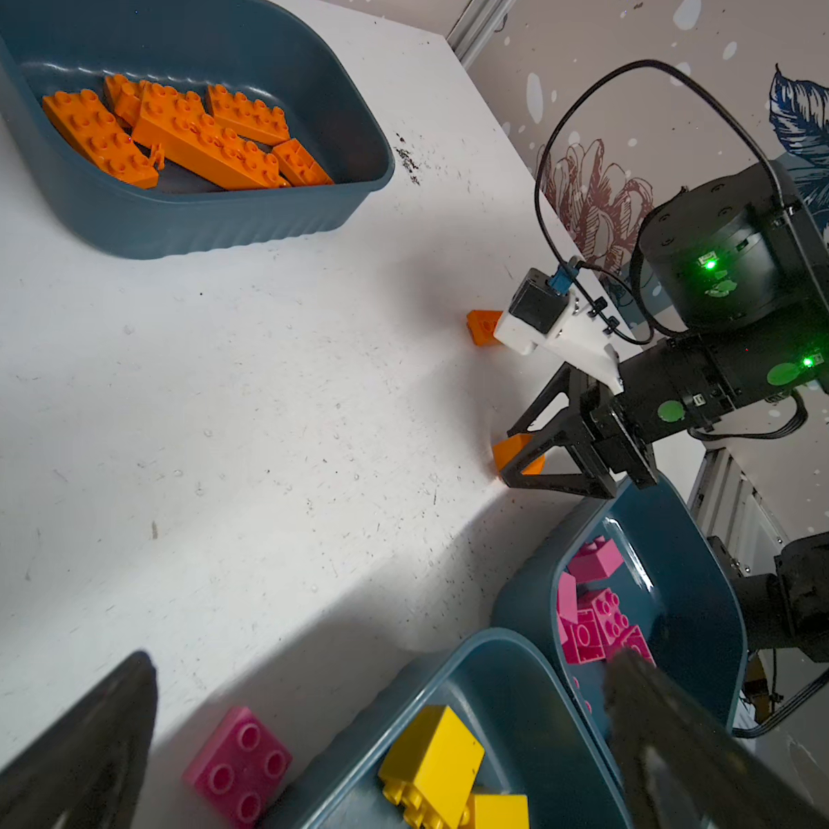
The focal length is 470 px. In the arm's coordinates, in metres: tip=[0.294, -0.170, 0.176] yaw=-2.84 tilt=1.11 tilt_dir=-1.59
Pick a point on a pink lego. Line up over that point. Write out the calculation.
Pink lego: at (238, 769)
Spot straight below the gripper: (182, 697)
Offset right in the picture ≈ 0.024 m
Offset up in the picture ≈ -0.025 m
Picture right, in the arm's axes = (cos(yaw), sin(yaw)) = (cos(-2.84), sin(-2.84)) = (-0.955, -0.297)
Picture up, in the arm's axes = (-sin(yaw), cos(yaw)) = (0.297, -0.955)
Move = offset right × picture right + offset up × picture up = 0.024 × (-0.955, -0.297) + (-0.025) × (0.297, -0.955) = (-0.030, 0.017) m
Target = tip + move = (0.294, -0.170) + (-0.030, 0.017) = (0.264, -0.153) m
Length of the move = √((-0.030)² + 0.017²) = 0.034 m
Lined up before moving (within 0.02 m)? 0.034 ≥ 0.02, so no
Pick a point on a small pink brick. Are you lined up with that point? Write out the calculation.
Small pink brick: at (570, 606)
Spot straight below the gripper: (182, 697)
Offset right in the picture ≈ 0.246 m
Offset up in the picture ≈ 0.053 m
Picture right, in the arm's axes = (cos(yaw), sin(yaw)) = (cos(-2.84), sin(-2.84)) = (-0.955, -0.297)
Picture up, in the arm's axes = (-sin(yaw), cos(yaw)) = (0.297, -0.955)
Move = offset right × picture right + offset up × picture up = 0.246 × (-0.955, -0.297) + 0.053 × (0.297, -0.955) = (-0.219, -0.124) m
Target = tip + move = (0.294, -0.170) + (-0.219, -0.124) = (0.075, -0.294) m
Length of the move = √((-0.219)² + (-0.124)²) = 0.252 m
Lined up (within 0.02 m)? 0.252 ≥ 0.02, so no
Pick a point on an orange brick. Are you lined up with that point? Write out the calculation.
Orange brick: at (247, 116)
Spot straight below the gripper: (182, 697)
Offset right in the picture ≈ -0.035 m (measured in the arm's xy plane; from this camera angle, the point appears right of the landing spot)
Offset up in the picture ≈ 0.367 m
Picture right, in the arm's axes = (cos(yaw), sin(yaw)) = (cos(-2.84), sin(-2.84)) = (-0.955, -0.297)
Picture up, in the arm's axes = (-sin(yaw), cos(yaw)) = (0.297, -0.955)
Move = offset right × picture right + offset up × picture up = -0.035 × (-0.955, -0.297) + 0.367 × (0.297, -0.955) = (0.142, -0.340) m
Target = tip + move = (0.294, -0.170) + (0.142, -0.340) = (0.436, -0.510) m
Length of the move = √(0.142² + (-0.340)²) = 0.368 m
Lined up (within 0.02 m)? 0.368 ≥ 0.02, so no
